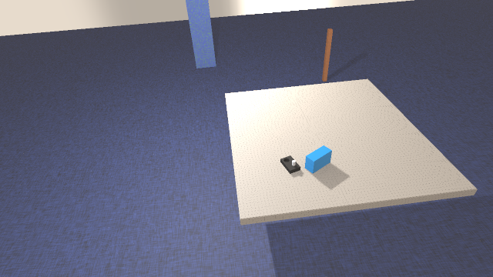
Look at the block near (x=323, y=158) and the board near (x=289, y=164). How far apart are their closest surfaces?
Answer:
1.9 cm
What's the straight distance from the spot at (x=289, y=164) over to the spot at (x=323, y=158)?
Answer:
11.5 cm
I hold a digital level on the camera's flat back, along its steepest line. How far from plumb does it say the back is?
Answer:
37°
